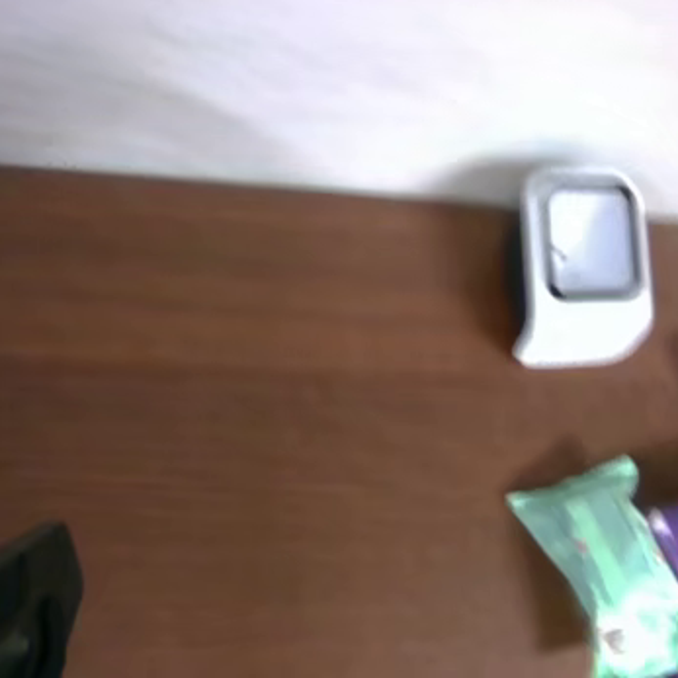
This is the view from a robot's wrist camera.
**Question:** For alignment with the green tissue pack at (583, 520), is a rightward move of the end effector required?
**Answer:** Yep.

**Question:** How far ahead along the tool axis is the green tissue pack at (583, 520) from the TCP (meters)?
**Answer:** 0.235

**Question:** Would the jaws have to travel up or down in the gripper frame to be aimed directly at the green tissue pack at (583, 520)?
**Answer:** down

